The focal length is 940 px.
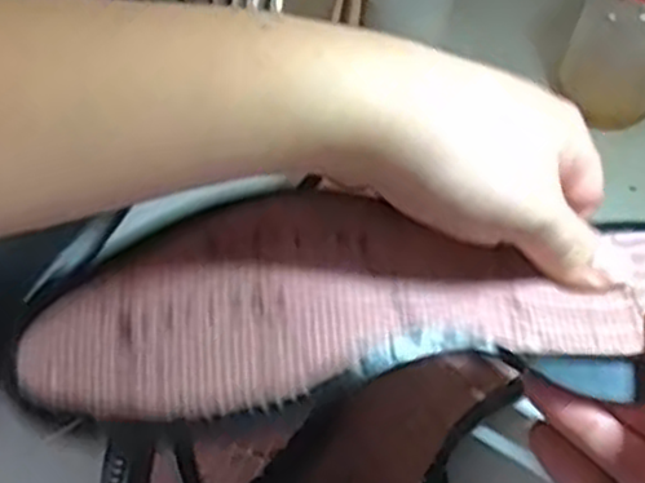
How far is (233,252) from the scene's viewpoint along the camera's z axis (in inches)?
11.97

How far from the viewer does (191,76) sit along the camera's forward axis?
241mm

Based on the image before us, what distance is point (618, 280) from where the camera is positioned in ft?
1.063

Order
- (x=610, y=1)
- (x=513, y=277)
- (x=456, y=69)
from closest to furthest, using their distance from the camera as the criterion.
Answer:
(x=456, y=69) → (x=513, y=277) → (x=610, y=1)

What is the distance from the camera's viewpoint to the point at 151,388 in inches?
11.36

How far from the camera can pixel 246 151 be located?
26.3cm

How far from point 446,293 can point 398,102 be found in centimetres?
7.5

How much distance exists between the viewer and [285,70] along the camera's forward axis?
0.249 metres

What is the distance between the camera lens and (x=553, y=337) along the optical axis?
313mm

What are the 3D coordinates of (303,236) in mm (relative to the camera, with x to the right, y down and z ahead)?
(-6, -2, 305)

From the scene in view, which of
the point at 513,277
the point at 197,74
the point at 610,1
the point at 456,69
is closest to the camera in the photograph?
the point at 197,74

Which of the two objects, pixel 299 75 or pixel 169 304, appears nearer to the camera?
pixel 299 75

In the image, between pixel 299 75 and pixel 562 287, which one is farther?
pixel 562 287

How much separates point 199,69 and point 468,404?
0.285 metres

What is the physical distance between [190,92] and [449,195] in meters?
0.082

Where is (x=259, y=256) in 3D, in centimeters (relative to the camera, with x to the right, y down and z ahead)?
(-2.0, 0.5, 30.4)

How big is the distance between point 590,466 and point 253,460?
0.482 ft

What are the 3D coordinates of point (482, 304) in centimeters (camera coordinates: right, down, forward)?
(5.3, 2.1, 31.2)

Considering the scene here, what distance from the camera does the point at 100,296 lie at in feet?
1.001

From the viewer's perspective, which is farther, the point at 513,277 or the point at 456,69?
the point at 513,277

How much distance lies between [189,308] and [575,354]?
0.420ft

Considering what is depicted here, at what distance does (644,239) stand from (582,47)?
0.245 metres

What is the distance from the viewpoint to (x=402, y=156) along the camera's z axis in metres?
0.266
